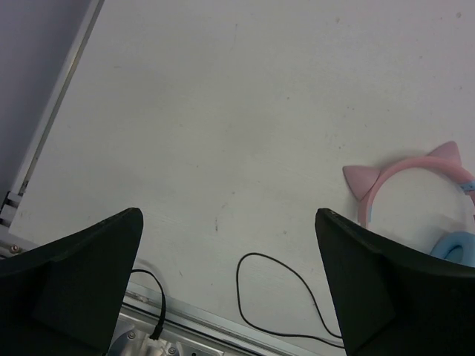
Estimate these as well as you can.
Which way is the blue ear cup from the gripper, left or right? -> right
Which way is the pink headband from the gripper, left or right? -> right
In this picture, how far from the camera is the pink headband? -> 16.2 inches
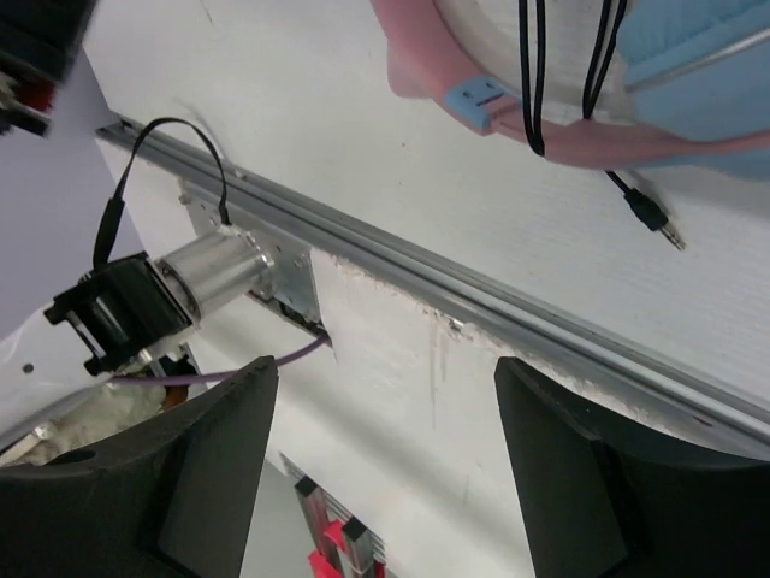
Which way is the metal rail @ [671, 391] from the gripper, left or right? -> right
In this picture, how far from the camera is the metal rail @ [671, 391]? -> 9.1 inches
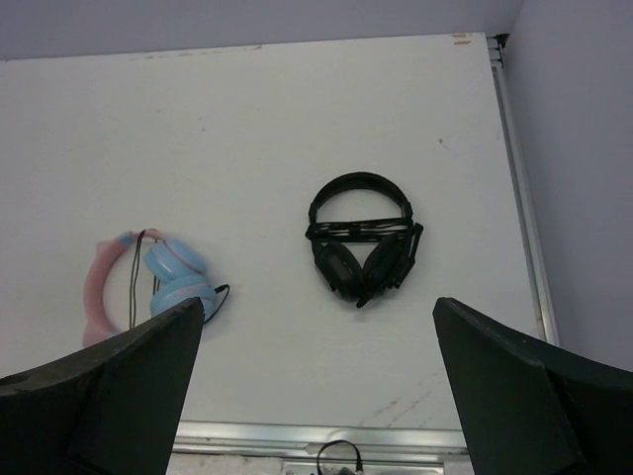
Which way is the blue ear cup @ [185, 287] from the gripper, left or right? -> left
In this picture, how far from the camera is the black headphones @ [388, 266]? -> 20.4 inches
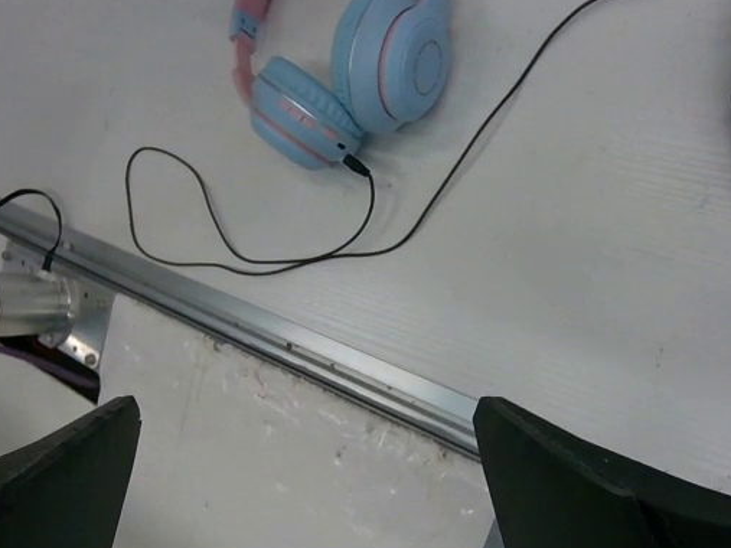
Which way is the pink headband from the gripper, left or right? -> left
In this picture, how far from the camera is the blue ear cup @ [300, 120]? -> 14.8 inches
